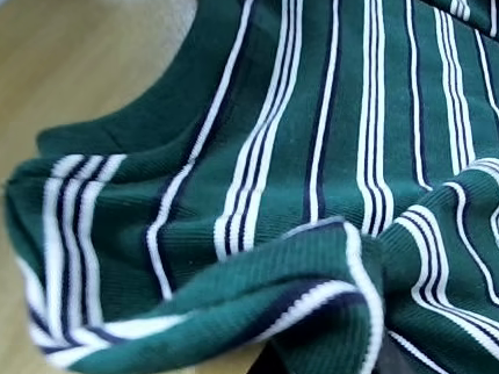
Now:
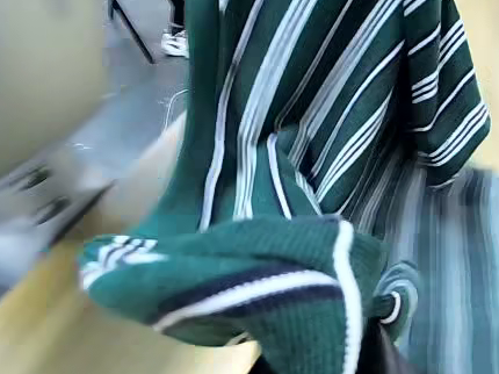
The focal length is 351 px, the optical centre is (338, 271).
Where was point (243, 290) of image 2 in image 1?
moved
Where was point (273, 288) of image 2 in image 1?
moved
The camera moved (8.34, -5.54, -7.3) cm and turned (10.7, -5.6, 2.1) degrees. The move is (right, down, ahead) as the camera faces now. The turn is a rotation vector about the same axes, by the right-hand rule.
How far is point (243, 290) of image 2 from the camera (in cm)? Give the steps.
In image 1: it moved, so can't triangulate
Depth ≈ 5.5 cm
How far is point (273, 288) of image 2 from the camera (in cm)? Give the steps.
In image 1: it moved, so can't triangulate
Depth ≈ 5.5 cm
